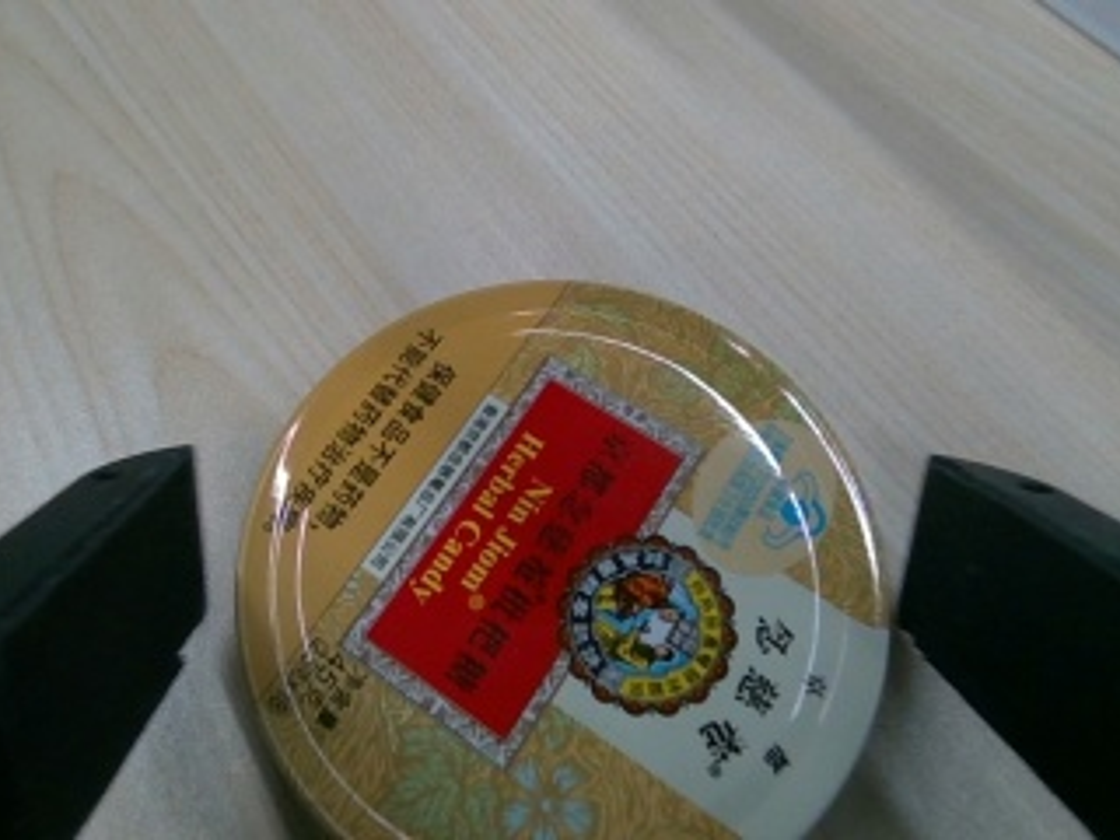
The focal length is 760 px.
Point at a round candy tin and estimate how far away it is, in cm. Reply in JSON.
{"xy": [565, 638], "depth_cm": 8.0}
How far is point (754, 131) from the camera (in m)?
0.131
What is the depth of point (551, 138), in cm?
13.3
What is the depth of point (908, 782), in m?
0.094
